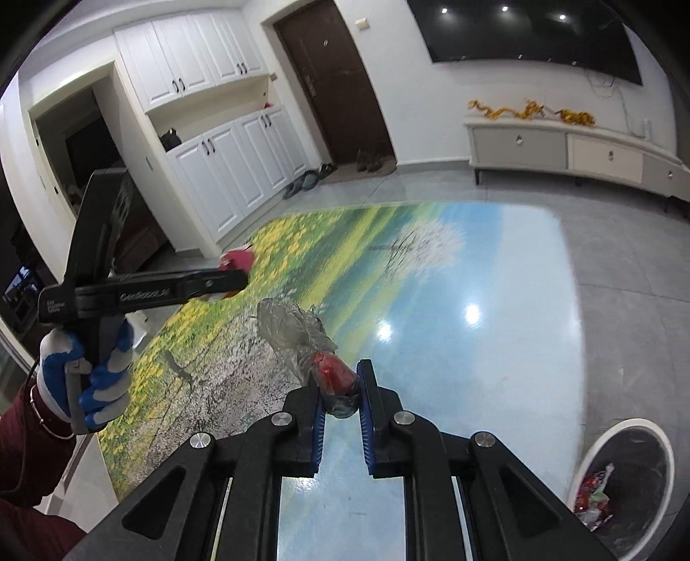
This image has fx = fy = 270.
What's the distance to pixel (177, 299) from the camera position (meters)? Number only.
0.154
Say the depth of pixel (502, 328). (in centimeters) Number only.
19.4
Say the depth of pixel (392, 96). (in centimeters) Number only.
144.7
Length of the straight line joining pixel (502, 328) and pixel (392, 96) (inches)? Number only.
76.4
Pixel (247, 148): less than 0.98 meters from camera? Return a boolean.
false
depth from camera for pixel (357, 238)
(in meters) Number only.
0.385
